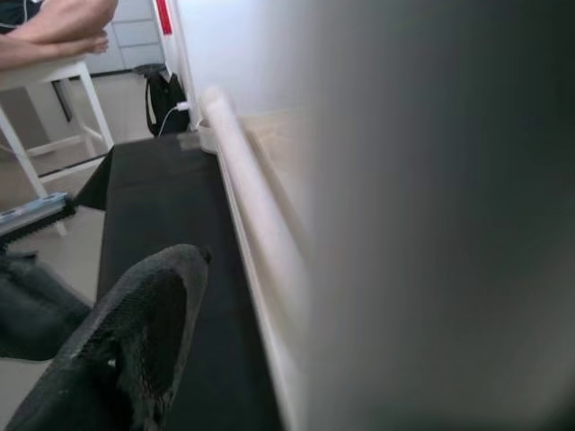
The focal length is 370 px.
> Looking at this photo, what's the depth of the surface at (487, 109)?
164 millimeters
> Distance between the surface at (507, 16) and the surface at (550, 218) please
87 millimeters
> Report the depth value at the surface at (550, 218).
150 millimeters
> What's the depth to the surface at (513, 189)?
156 millimeters
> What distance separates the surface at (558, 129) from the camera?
143 millimeters
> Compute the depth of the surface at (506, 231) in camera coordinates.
152 millimeters
